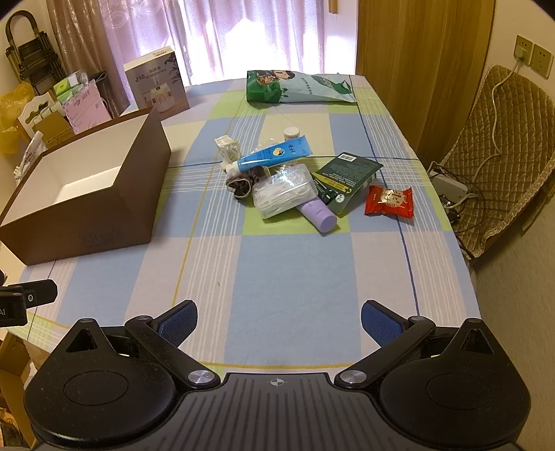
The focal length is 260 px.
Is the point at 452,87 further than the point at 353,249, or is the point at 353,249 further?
the point at 452,87

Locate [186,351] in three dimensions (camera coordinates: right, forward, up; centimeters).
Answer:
(-10.5, 27.1, -13.0)

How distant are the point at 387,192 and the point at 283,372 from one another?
28.3 cm

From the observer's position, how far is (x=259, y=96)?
1.876ft

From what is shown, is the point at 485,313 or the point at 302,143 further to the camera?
the point at 485,313

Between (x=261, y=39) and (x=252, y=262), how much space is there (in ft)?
5.13

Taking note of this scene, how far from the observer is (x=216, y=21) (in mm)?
1140

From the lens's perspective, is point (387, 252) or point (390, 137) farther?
point (390, 137)

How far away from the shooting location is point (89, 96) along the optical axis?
1.04 meters

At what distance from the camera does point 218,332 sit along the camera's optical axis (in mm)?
285

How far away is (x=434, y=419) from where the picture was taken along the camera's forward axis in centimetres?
3.7

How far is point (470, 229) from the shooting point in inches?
28.23

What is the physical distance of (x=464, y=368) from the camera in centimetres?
5.1

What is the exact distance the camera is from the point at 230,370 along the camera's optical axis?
25.7cm

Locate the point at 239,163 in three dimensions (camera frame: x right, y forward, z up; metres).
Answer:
(-0.062, 0.416, 0.126)

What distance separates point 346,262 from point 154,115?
0.43 meters

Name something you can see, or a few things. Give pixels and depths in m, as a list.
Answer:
- checked cotton tablecloth [298, 278]: 0.321 m

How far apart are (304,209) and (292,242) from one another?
5.1 centimetres
